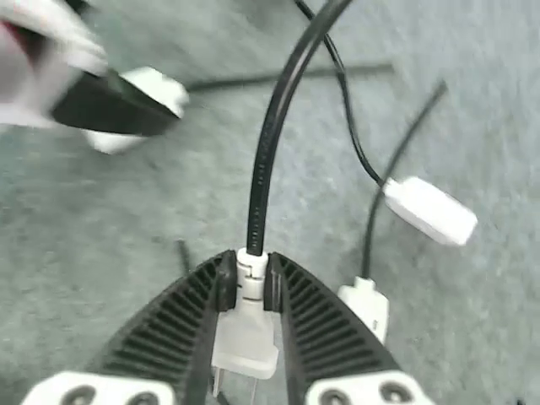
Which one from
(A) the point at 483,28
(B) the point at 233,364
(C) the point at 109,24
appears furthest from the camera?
(A) the point at 483,28

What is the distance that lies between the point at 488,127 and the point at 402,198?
0.092 m

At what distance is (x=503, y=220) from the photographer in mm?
274

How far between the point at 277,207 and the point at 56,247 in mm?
135

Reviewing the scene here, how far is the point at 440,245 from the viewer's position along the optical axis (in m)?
0.268

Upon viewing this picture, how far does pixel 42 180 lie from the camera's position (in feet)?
0.737

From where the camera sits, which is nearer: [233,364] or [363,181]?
[233,364]

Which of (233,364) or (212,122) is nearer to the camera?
(233,364)

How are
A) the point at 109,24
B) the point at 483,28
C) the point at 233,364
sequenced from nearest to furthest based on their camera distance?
the point at 233,364 → the point at 109,24 → the point at 483,28

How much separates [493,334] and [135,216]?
26.3 cm

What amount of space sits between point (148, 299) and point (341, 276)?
12.6 centimetres

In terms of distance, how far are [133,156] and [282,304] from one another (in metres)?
0.158

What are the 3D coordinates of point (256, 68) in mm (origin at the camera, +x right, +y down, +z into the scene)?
(-6, -82, 241)

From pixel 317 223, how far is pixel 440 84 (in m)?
0.126

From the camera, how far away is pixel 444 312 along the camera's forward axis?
27.1cm

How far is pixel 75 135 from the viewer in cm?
22.6

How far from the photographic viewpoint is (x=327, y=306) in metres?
0.102

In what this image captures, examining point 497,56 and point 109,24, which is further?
point 497,56

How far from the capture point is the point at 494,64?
267 millimetres

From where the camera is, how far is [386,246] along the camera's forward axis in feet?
0.859

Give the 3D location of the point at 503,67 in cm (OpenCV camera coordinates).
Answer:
(16.5, -9.1, 26.8)

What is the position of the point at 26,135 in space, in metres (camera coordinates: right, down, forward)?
(-0.137, -0.036, 0.221)

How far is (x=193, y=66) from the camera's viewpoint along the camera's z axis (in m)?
0.235
